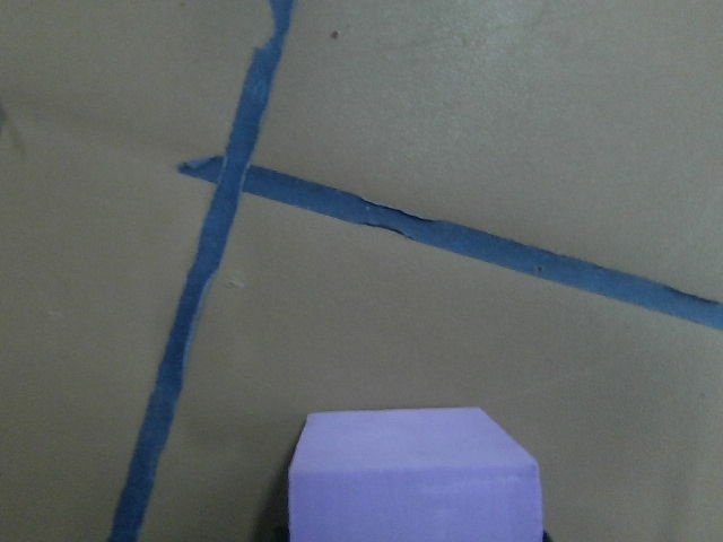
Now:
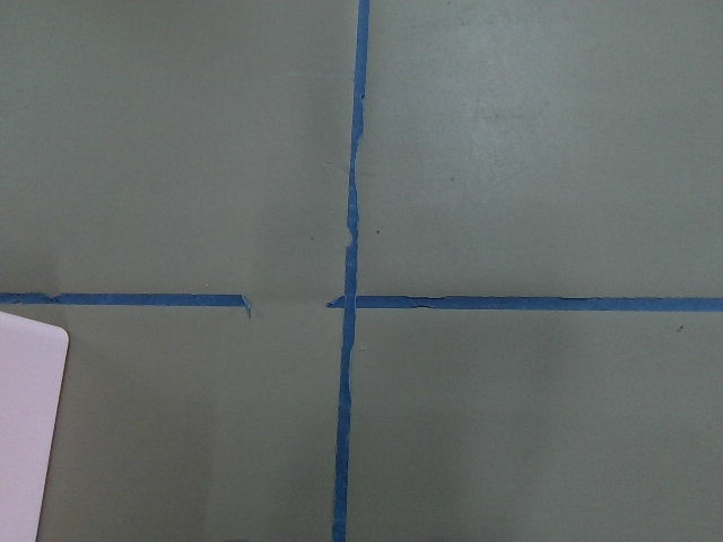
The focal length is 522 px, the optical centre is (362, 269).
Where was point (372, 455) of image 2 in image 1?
[197, 507]
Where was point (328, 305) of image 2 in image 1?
[181, 167]
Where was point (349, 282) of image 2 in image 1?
[241, 131]
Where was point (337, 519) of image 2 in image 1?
out of view
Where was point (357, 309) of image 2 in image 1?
[244, 195]
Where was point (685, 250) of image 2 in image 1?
out of view
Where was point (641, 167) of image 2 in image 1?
out of view
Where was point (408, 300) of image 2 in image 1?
[360, 207]
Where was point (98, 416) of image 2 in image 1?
out of view
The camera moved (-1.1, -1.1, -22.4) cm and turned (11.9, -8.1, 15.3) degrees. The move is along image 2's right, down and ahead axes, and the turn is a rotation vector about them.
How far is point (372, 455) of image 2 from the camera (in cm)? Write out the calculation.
Match in image 1: (197, 507)
Lens distortion: small
With the camera's turn undone = (197, 507) rotated by (-11.9, 8.1, -15.3) degrees = (348, 675)
Shift in y = 675 - 455 = 220 px
Pixels from centre = 675 - 269 = 406 px
Depth = (focal length × move down - pixels from centre × move ahead) / shift = (522 × (-1.1) - 406 × (-22.4)) / 220 = (-574.2 - (-9094.4)) / 220 = 8520.2 / 220 = 38.7 cm
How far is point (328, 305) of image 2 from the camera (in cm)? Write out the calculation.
Match in image 1: (181, 167)
Lens distortion: small
With the camera's turn undone = (181, 167) rotated by (-11.9, 8.1, -15.3) degrees = (256, 317)
Shift in x = 256 - 328 = -72 px
Pixels from centre = 256 - 362 = -106 px
Depth = (focal length × move right - pixels from centre × move ahead) / shift = (522 × (-1.1) - (-106) × (-22.4)) / (-72) = (-574.2 - 2374.4) / (-72) = -2948.6 / (-72) = 41.0 cm
